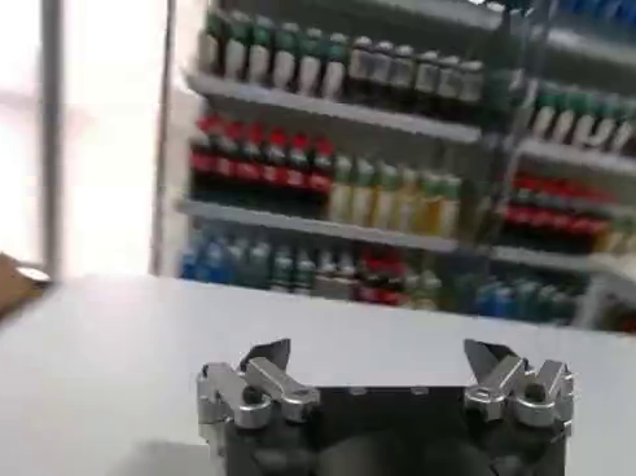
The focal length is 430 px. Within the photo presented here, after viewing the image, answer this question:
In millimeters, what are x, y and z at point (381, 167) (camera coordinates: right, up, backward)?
(207, 228, -1374)

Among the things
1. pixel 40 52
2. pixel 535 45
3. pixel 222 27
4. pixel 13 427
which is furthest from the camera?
pixel 40 52

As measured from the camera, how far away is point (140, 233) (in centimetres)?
198.2

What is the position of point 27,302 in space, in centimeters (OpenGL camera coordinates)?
(-124.1, -27.7, -193.4)

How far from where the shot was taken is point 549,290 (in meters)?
1.47

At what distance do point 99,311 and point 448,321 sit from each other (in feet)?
1.47

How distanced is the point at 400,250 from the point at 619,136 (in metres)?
0.83

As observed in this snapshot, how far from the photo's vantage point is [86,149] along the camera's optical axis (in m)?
1.88

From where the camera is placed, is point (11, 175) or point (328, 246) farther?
point (11, 175)

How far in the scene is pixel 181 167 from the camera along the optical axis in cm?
133.8

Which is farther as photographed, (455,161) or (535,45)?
(455,161)

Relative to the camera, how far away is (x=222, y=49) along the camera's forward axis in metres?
1.25

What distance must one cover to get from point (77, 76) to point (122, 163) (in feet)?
1.21

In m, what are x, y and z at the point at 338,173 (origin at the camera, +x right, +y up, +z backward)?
(0.067, 0.199, -1.334)

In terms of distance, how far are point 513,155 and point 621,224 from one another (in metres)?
0.58

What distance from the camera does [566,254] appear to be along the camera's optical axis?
1403mm

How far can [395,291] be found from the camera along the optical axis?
4.642 feet

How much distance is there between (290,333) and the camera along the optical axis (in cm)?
50.8

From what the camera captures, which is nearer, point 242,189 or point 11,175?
point 242,189

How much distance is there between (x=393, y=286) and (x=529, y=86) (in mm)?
724

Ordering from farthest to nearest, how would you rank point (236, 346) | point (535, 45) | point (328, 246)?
point (328, 246) > point (535, 45) > point (236, 346)

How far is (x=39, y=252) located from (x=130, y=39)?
3.314 feet

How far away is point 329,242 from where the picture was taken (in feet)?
5.23
